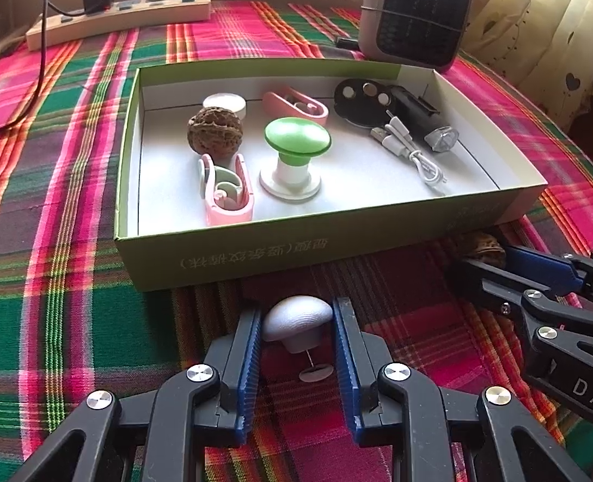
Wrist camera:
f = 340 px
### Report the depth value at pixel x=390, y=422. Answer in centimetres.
Relative to the camera, pixel x=390, y=422 sits at a depth of 6.7 cm.

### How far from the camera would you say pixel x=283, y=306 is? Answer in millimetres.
From the viewpoint of this photo, pixel x=283, y=306 is 112 mm away.

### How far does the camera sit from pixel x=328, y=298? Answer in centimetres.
Pixel x=328, y=298 appears at a camera distance of 14.4 cm.

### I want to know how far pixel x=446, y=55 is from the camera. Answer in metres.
From where the picture was taken, pixel x=446, y=55 is about 0.298 m away.

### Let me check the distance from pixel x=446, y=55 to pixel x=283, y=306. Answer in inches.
The vector from pixel x=446, y=55 to pixel x=283, y=306 has a length of 13.2 in.

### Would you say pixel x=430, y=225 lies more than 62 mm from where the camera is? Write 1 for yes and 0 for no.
1

